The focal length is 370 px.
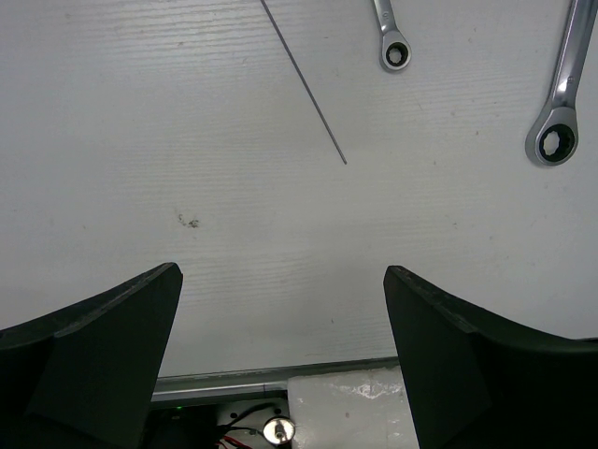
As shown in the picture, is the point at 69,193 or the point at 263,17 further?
the point at 69,193

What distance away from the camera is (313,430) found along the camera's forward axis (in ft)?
1.118

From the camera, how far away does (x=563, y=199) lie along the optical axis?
301 mm

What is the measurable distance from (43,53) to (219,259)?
0.623 ft

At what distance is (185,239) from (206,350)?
100 millimetres

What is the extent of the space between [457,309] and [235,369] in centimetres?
26.7

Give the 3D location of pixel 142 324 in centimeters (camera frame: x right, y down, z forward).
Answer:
(-4.8, 2.9, 11.4)

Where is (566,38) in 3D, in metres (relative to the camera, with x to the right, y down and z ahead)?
(0.200, -0.141, 0.267)

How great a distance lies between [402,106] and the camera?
27.4cm

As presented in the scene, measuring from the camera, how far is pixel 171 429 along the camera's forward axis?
0.302 meters

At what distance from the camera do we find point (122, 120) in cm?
26.4

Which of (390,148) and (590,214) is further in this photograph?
(590,214)

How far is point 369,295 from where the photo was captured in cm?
31.2

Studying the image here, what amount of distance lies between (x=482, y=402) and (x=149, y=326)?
97 mm

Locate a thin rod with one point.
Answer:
(303, 79)

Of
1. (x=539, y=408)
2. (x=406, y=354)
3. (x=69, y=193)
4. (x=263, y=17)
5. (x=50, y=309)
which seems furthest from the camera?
(x=50, y=309)

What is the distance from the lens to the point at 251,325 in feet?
1.026

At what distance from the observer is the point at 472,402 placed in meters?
0.078
